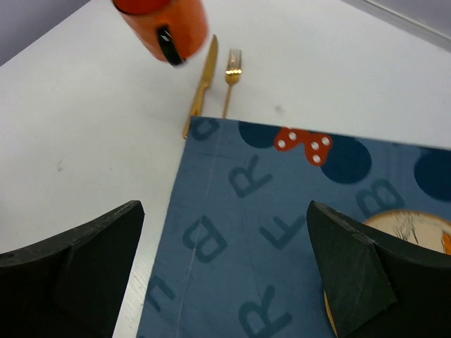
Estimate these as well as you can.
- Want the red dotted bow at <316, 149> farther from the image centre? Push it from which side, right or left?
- left
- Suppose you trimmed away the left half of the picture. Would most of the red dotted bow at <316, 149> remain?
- yes
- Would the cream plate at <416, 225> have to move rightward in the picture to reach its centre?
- no
